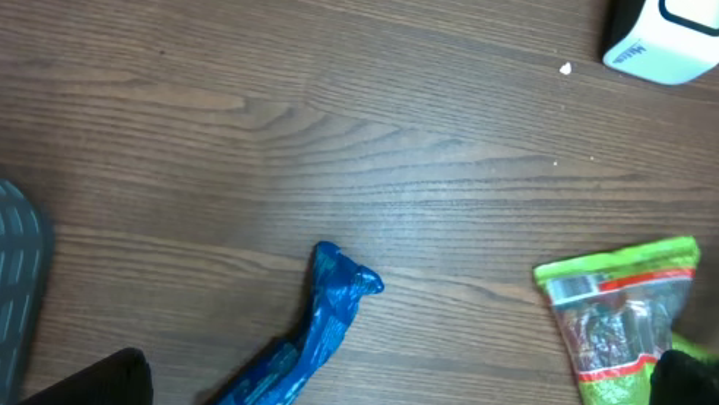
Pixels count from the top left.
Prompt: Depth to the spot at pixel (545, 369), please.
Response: 16.2 inches.

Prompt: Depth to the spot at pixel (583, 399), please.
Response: 16.3 inches.

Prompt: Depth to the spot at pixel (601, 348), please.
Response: 16.3 inches.

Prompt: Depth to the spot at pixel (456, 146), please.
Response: 16.2 inches.

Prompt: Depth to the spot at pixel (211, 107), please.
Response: 15.5 inches.

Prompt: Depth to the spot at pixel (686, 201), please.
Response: 17.0 inches.

